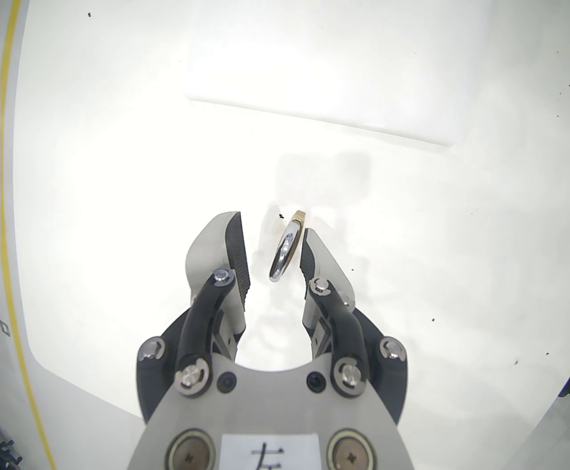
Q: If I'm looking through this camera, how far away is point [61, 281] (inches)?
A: The camera sees point [61, 281] at a depth of 8.5 inches.
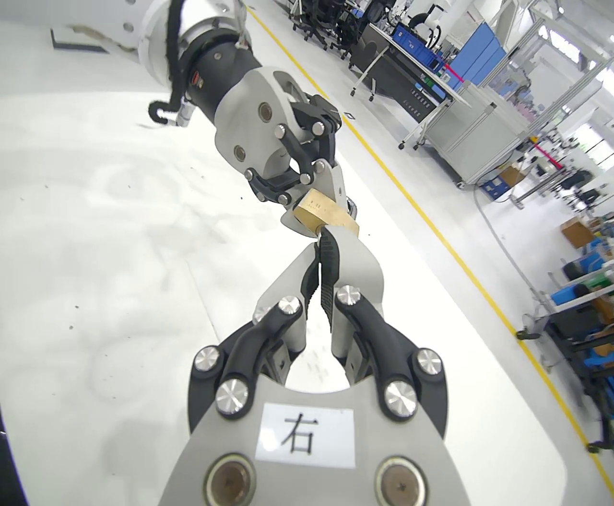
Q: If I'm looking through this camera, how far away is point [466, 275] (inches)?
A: The camera sees point [466, 275] at a depth of 74.7 inches.
